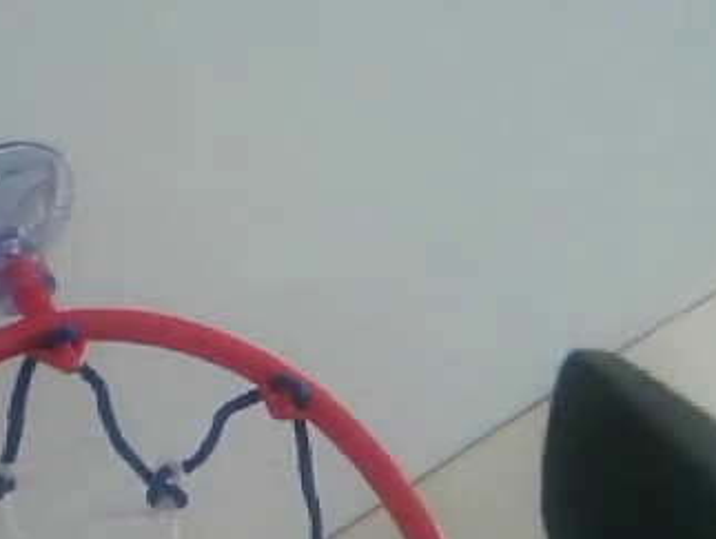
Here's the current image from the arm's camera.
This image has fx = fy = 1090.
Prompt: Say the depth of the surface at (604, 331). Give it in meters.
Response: 0.657 m.

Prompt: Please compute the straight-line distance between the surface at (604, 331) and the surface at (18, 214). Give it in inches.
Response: 19.8 in.

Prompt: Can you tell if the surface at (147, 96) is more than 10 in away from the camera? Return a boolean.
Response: False

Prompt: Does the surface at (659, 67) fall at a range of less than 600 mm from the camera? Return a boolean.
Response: True

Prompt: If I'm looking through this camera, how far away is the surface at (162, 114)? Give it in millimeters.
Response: 213 mm.

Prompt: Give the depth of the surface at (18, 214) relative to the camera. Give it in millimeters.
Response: 198 mm.

